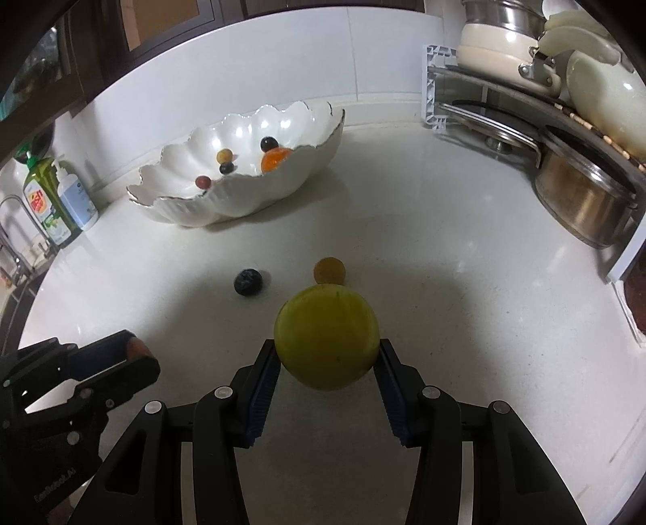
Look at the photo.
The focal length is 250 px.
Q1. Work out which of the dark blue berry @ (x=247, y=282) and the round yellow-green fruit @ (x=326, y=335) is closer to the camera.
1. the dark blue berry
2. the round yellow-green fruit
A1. 2

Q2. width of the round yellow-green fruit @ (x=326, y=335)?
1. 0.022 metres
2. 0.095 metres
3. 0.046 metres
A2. 3

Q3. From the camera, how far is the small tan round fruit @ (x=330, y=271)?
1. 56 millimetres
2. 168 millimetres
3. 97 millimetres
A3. 2

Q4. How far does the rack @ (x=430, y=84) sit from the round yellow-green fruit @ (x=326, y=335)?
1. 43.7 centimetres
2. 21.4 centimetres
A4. 1

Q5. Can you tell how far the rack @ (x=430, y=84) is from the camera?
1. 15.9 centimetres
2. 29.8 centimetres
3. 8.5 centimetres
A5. 2

